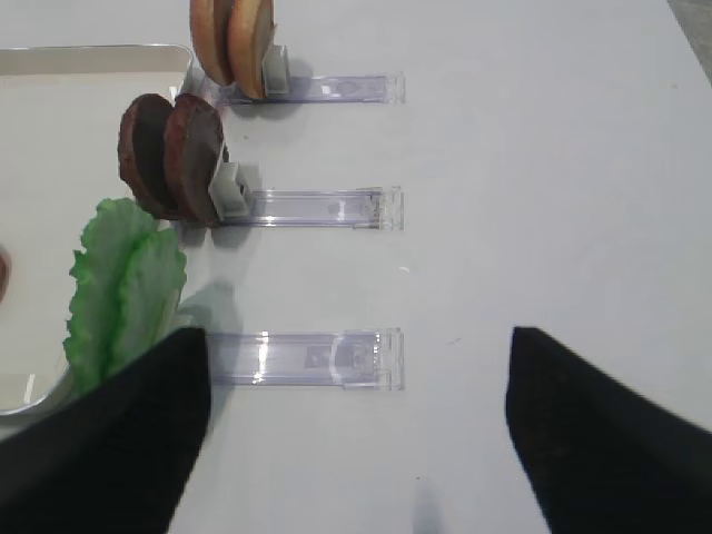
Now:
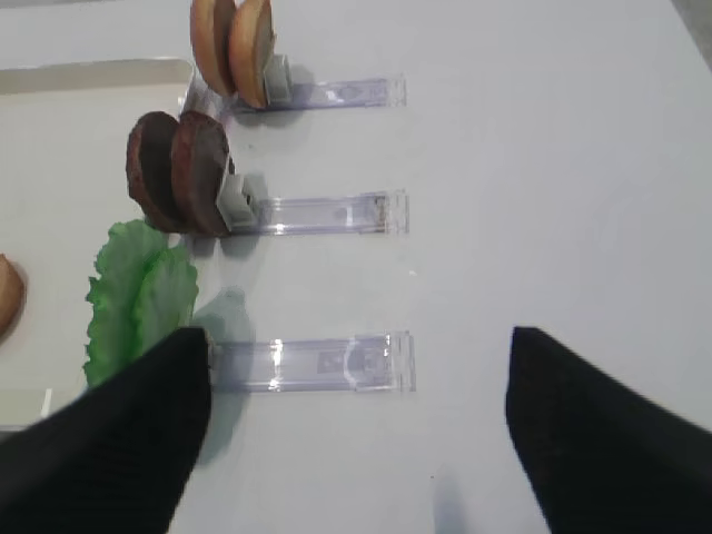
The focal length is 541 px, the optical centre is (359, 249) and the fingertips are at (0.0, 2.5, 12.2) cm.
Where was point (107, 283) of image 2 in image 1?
[92, 258]
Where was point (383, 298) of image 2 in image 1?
[374, 295]
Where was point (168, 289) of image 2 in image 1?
[155, 272]
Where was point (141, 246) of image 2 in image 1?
[130, 225]
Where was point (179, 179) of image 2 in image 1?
[172, 162]
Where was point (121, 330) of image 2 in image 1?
[105, 309]
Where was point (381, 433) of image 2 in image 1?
[367, 430]
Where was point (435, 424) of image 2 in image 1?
[424, 424]
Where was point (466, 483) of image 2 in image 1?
[452, 485]
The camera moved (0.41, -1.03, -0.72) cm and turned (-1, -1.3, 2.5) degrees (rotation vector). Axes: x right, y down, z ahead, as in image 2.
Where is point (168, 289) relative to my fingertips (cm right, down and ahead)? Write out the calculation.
Match in image 1: (155, 272)
Lens distortion: small
With the camera's turn undone = (155, 272) rotated by (1, 1.3, -2.5) degrees = (170, 271)
Disparity in y = 271 - 289 = -18 px
Pixels from centre = 271 - 249 = 22 px
Depth = (focal length × move down - pixels from centre × move ahead) / disparity = (541 × (-1.03) - 22 × (-0.72)) / (-18) = (-557.23 - (-15.84)) / (-18) = -541.39 / (-18) = 30.1 cm
Right of the camera = (x - centre x) × depth / focal length = (168 - 359) × 30.1 / 541 = -10.6 cm
Down from the camera = (y - centre y) × depth / focal length = (289 - 249) × 30.1 / 541 = 2.2 cm
From the fingertips = (right, down, depth) - fingertips = (-10.6, 2.2, 30.1) - (0.0, 2.5, 12.2) = (-10.6, -0.3, 17.9) cm
Would closing now pinch that exact spot? no
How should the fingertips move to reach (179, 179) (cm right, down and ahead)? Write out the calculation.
Match in image 1: (172, 162)
Lens distortion: small
With the camera's turn undone = (172, 162) rotated by (1, 1.3, -2.5) degrees = (181, 161)
Disparity in y = 161 - 179 = -18 px
Pixels from centre = 161 - 249 = -88 px
Depth = (focal length × move down - pixels from centre × move ahead) / disparity = (541 × (-1.03) - (-88) × (-0.72)) / (-18) = (-557.23 - 63.36) / (-18) = -620.59 / (-18) = 34.5 cm
Right of the camera ≈ -11.3 cm
Down from the camera ≈ -4.4 cm
From the fingertips = (right, down, depth) - fingertips = (-11.3, -4.4, 34.5) - (0.0, 2.5, 12.2) = (-11.3, -6.9, 22.3) cm
Would closing now pinch that exact spot? no
